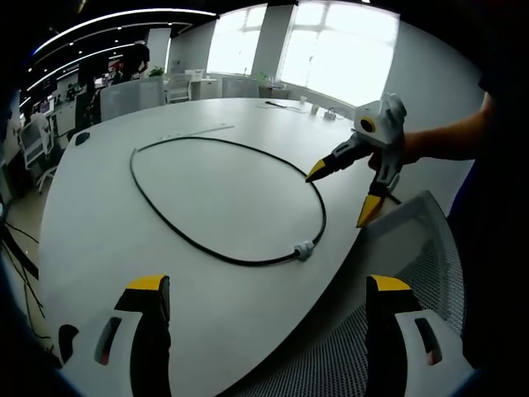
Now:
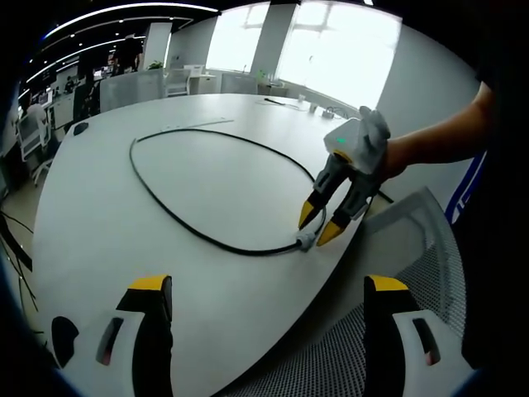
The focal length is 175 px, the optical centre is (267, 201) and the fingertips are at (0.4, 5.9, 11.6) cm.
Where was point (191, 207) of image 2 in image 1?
[190, 218]
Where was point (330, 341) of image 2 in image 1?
[333, 343]
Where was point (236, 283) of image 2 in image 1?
[235, 293]
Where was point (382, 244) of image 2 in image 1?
[384, 249]
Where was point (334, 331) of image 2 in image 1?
[337, 332]
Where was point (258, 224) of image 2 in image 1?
[257, 234]
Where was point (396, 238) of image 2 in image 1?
[398, 243]
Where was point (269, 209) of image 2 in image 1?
[269, 218]
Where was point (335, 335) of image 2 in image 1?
[338, 336]
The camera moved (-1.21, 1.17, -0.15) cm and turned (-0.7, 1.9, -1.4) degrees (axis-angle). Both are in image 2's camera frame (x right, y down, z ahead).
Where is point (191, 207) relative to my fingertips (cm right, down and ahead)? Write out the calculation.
Match in image 1: (190, 218)
Lens distortion: small
With the camera's turn undone = (190, 218) rotated by (0.7, -1.9, 1.4) degrees = (183, 214)
Disparity in x = 183 - 191 = -8 px, too small to triangulate
Depth by eye ≈ 27.6 cm
Right of the camera ≈ -12.8 cm
Down from the camera ≈ 1.0 cm
From the fingertips = (right, down, depth) - fingertips = (-12.8, 1.0, 27.6) - (0.4, 5.9, 11.6) = (-13.2, -4.9, 16.0) cm
Between the fingers? no
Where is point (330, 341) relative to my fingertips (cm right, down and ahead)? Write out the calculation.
Match in image 1: (333, 343)
Lens distortion: too large to triangulate
Depth by eye ≈ 14.8 cm
Right of the camera ≈ 7.5 cm
Down from the camera ≈ 16.6 cm
From the fingertips = (right, down, depth) - fingertips = (7.5, 16.6, 14.8) - (0.4, 5.9, 11.6) = (7.1, 10.7, 3.2) cm
Between the fingers? no
